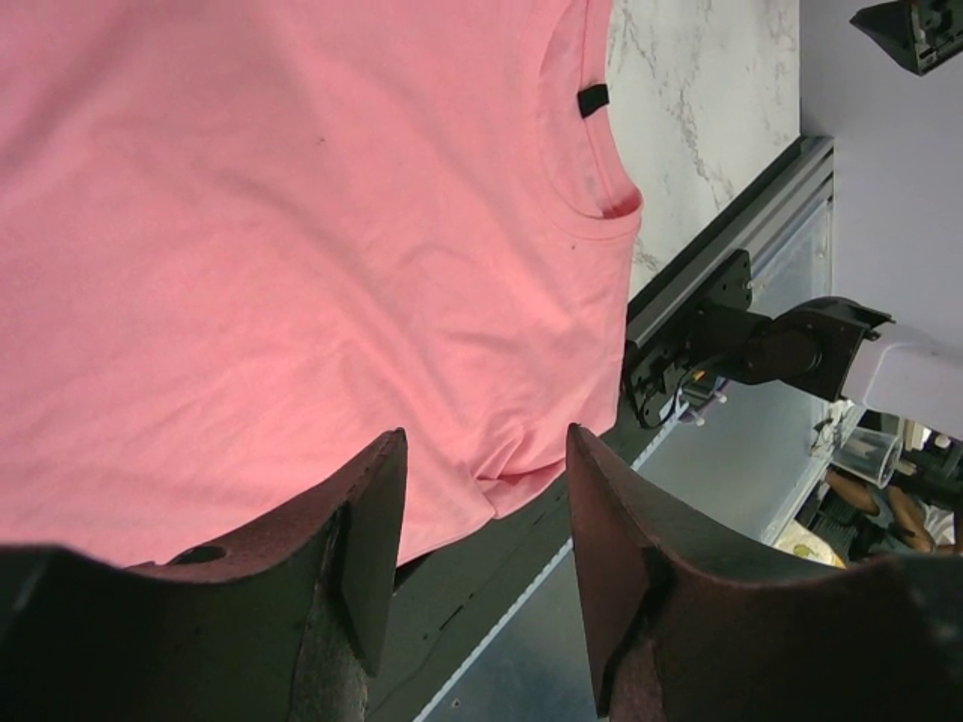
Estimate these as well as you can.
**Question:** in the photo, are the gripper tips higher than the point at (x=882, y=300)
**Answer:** No.

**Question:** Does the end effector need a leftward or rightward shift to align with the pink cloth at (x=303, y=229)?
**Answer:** Left.

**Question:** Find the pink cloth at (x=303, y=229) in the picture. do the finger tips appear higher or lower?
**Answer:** Lower.

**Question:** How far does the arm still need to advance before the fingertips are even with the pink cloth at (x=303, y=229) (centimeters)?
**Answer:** Roughly 14.4 cm.

